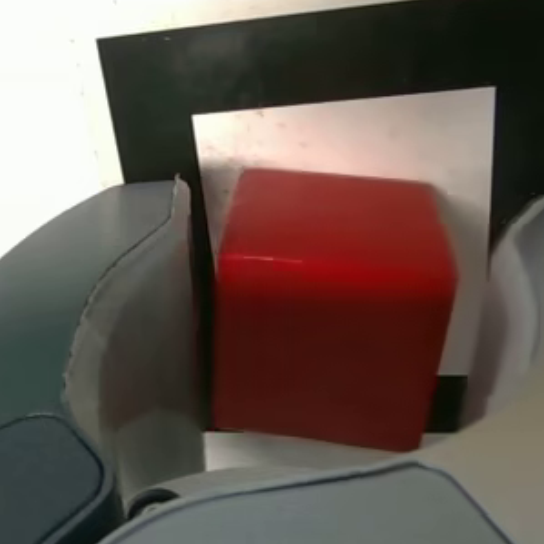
<question>Could you tell me the width of the red cube? Round it. Tell me briefly.</question>
<answer>The red cube is approximately 0.04 m in width.</answer>
